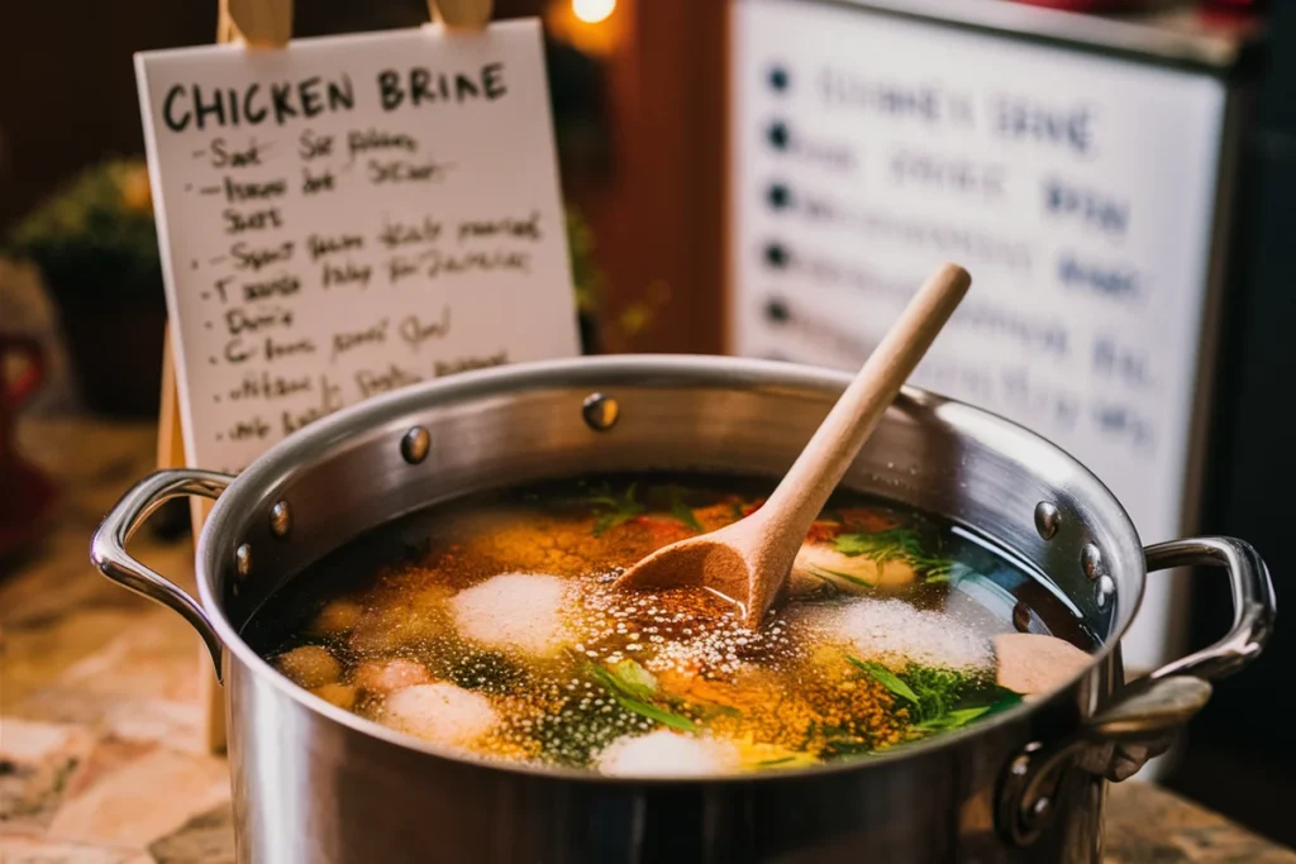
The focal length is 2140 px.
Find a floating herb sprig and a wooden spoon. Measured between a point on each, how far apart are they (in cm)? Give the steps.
Floating herb sprig: at (939, 696), depth ≈ 69.3 cm
Wooden spoon: at (811, 477), depth ≈ 75.1 cm
Gap in the image plane ≈ 7.9 cm
Depth gap = 75.1 - 69.3 = 5.8 cm
Total distance = sqrt(gap in the image plane^2 + depth gap^2) = sqrt(7.9^2 + 5.8^2) = 9.8 cm
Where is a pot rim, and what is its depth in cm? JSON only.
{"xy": [642, 375], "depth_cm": 81.2}
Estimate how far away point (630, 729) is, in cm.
66.6
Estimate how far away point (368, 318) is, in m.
0.857
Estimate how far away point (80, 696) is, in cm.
87.8
